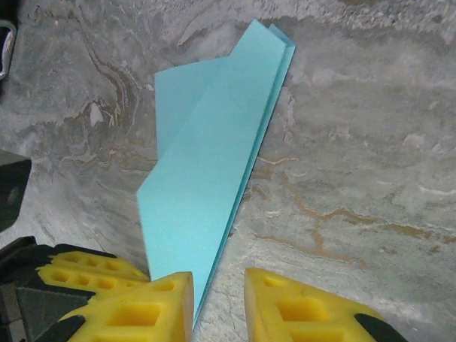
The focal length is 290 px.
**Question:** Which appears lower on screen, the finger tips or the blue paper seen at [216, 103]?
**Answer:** The finger tips.

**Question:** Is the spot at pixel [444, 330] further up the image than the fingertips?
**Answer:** Nope.

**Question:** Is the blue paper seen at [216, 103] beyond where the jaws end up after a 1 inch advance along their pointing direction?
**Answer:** Yep.

